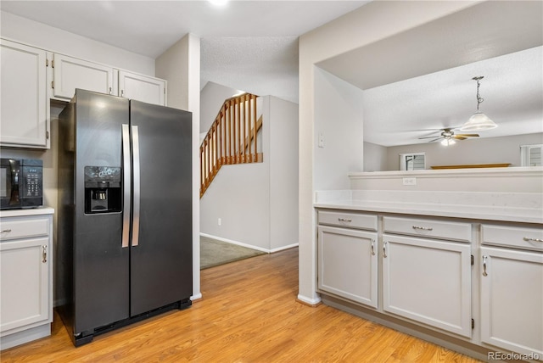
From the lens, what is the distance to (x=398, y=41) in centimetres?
201

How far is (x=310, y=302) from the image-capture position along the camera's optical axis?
243 cm

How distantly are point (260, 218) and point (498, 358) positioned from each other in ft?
10.4

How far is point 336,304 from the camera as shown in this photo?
239cm

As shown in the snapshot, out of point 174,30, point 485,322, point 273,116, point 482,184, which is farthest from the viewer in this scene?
point 273,116

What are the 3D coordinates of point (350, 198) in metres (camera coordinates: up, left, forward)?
(-0.18, -0.83, 2.85)

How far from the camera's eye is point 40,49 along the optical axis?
2.07 metres

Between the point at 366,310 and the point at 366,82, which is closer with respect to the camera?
the point at 366,310

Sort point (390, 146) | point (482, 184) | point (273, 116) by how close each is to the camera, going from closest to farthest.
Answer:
1. point (482, 184)
2. point (273, 116)
3. point (390, 146)

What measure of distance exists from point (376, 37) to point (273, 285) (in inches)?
96.6

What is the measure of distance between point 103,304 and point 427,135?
8.54 meters

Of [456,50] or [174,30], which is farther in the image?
[174,30]

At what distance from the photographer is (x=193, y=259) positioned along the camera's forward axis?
2.46 metres

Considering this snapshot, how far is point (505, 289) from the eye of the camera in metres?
1.55

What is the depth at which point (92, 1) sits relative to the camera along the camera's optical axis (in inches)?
81.5

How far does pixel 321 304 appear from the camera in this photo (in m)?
2.46

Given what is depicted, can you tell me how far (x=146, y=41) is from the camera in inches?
105

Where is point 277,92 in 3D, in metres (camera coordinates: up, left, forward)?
(1.34, -0.10, 4.11)

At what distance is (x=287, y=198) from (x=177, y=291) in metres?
2.52

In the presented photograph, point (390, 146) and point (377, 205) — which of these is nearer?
point (377, 205)

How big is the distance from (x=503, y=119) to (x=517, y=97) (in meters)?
1.84

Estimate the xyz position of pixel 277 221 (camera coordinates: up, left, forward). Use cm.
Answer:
(-64, -9, 432)

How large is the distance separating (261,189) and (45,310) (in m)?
2.92
